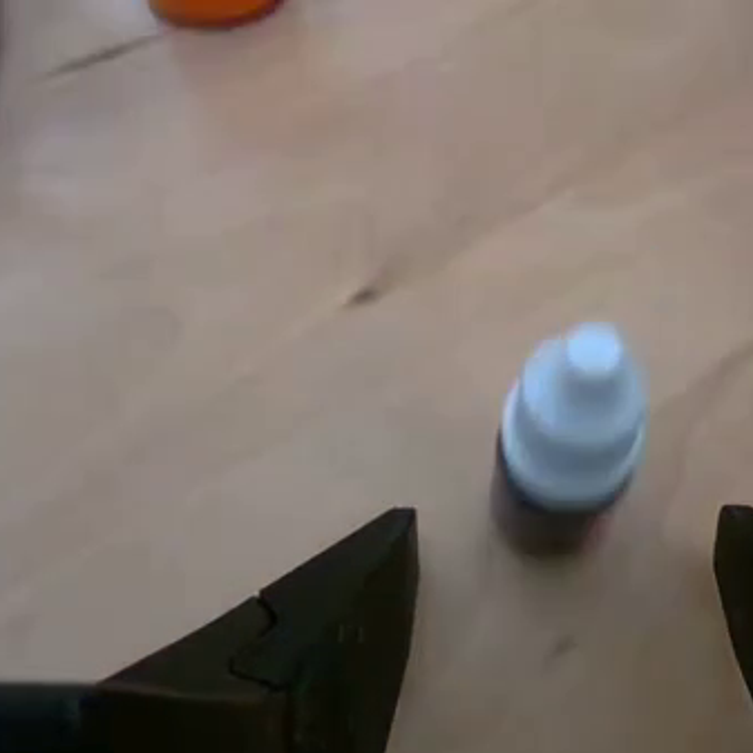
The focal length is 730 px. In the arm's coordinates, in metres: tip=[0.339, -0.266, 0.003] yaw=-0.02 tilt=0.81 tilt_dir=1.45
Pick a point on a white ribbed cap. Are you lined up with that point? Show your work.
White ribbed cap: at (573, 414)
Going straight down, the gripper lands at: (545, 536)
Gap right in the picture ≈ 0.000 m
Gap up in the picture ≈ 0.009 m
Picture right, in the arm's axes = (cos(yaw), sin(yaw)) = (cos(-0.02), sin(-0.02)) = (1.000, -0.020)
Picture up, in the arm's axes = (-sin(yaw), cos(yaw)) = (0.020, 1.000)
Move = gap right × picture right + gap up × picture up = 0.000 × (1.000, -0.020) + 0.009 × (0.020, 1.000) = (0.000, 0.009) m
Target = tip + move = (0.339, -0.266) + (0.000, 0.009) = (0.339, -0.257) m
Length of the move = √(0.000² + 0.009²) = 0.009 m
Lined up (within 0.02 m)? 0.009 < 0.02, so yes
